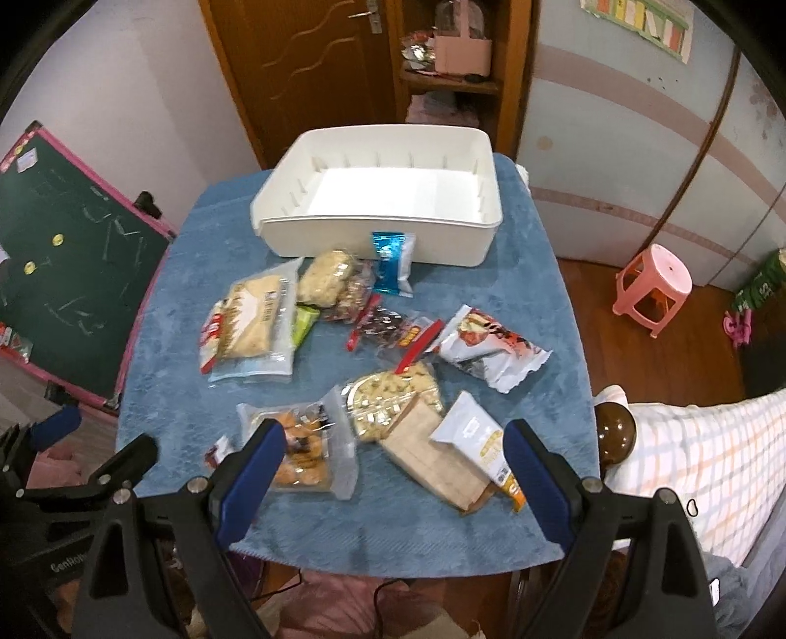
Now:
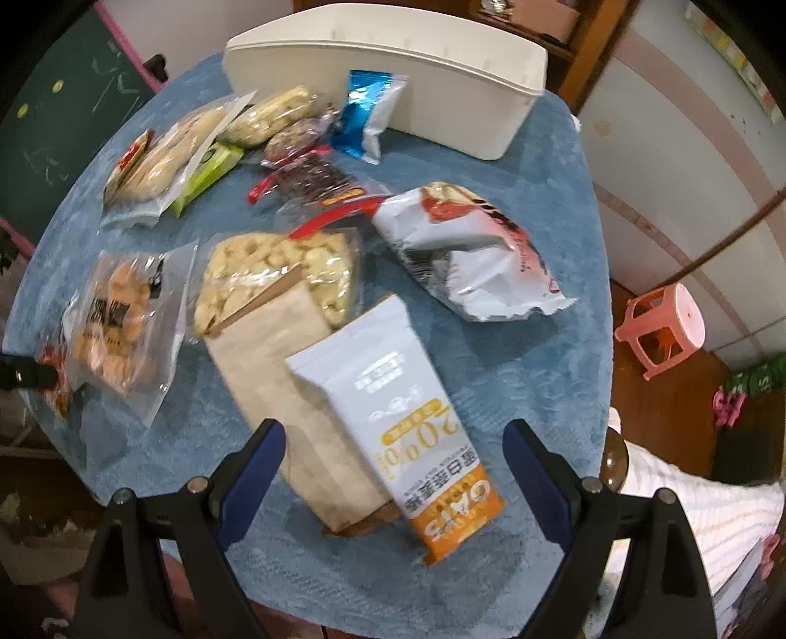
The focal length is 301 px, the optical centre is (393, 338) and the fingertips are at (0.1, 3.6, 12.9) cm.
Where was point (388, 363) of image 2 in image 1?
[473, 422]
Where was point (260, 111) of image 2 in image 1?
[325, 282]
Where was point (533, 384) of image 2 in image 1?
[541, 403]
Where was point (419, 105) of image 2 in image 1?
[424, 247]
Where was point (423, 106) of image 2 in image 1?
[427, 247]
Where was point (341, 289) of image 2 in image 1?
[436, 393]
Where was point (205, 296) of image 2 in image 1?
[359, 418]
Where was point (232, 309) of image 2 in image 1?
[380, 420]
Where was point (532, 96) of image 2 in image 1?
[497, 225]
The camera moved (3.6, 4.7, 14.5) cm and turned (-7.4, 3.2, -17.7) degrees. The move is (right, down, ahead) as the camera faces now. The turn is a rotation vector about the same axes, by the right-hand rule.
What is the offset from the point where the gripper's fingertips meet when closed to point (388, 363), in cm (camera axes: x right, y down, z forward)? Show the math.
In image 1: (473, 422)
Lens distortion: too large to triangulate
Depth ≈ 11.6 cm
Right of the camera = (x − centre x) × depth / focal length = (388 − 393) × 11.6 / 301 = -0.2 cm
Down from the camera = (y − centre y) × depth / focal length = (363 − 338) × 11.6 / 301 = 1.0 cm
Offset = (right, down, depth) − fingertips = (-0.2, 1.0, 11.6) − (0.1, 3.6, 12.9) = (-0.3, -2.6, -1.3) cm
If I closed now, would that point be between the fingertips? no
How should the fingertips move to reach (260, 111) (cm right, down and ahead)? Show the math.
In image 1: (325, 282)
Lens distortion: too large to triangulate
Depth ≈ 16.6 cm
Right of the camera ≈ -10.3 cm
Down from the camera ≈ -17.5 cm
Offset = (right, down, depth) − fingertips = (-10.3, -17.5, 16.6) − (0.1, 3.6, 12.9) = (-10.4, -21.1, 3.7) cm
If I closed now, would that point be between the fingertips? no
